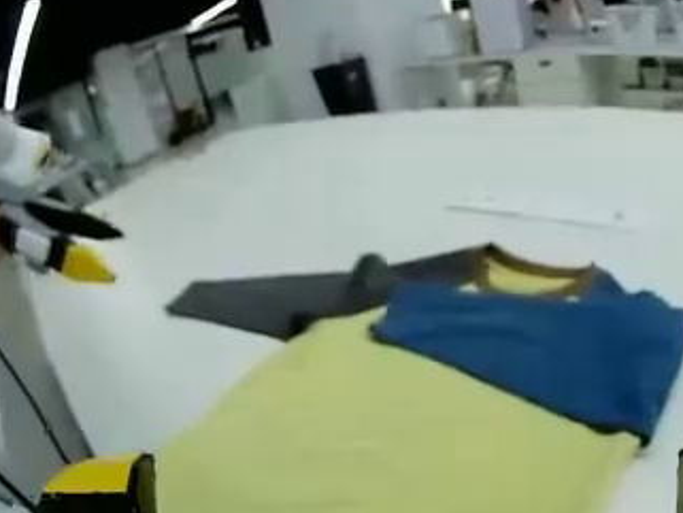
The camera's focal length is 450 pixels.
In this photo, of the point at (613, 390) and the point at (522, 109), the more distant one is the point at (522, 109).
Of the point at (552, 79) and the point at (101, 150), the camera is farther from the point at (101, 150).
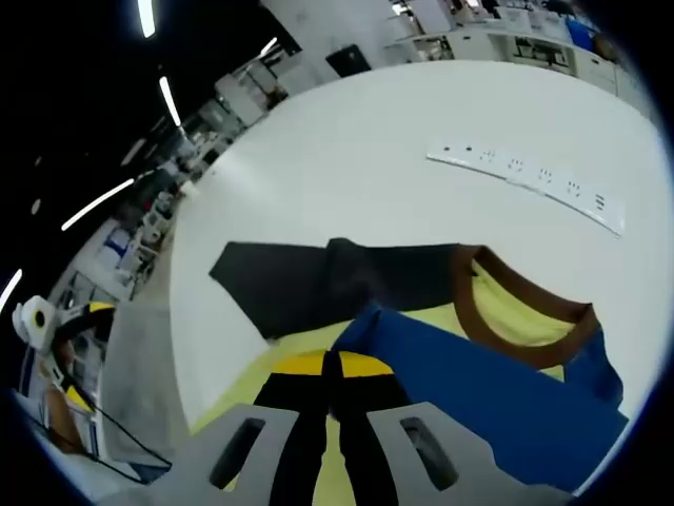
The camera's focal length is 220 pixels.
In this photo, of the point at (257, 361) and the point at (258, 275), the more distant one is the point at (258, 275).
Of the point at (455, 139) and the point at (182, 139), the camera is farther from the point at (182, 139).
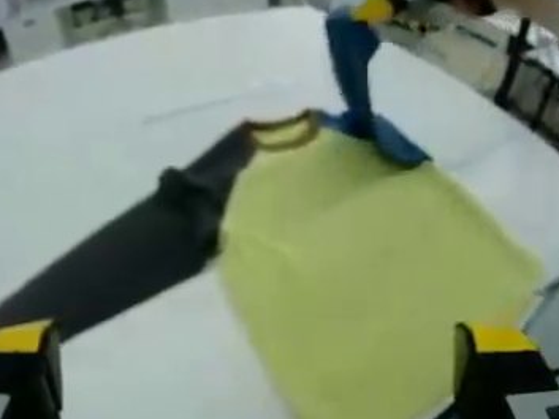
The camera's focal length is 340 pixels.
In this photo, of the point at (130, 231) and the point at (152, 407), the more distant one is the point at (130, 231).
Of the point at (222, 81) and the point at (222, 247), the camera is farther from the point at (222, 81).
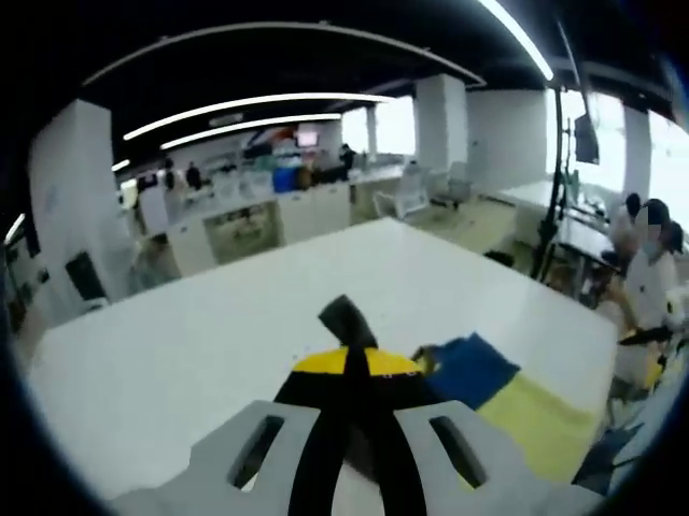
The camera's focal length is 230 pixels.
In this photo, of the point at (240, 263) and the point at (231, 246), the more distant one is the point at (231, 246).
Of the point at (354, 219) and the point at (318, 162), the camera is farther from the point at (318, 162).
